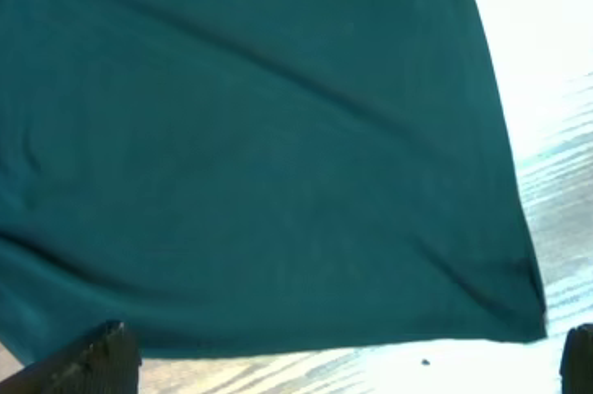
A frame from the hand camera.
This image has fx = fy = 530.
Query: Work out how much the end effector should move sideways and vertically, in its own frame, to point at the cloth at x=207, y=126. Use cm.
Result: Left 12.5 centimetres, then down 9.5 centimetres.
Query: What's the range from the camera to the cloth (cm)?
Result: 45.9 centimetres.
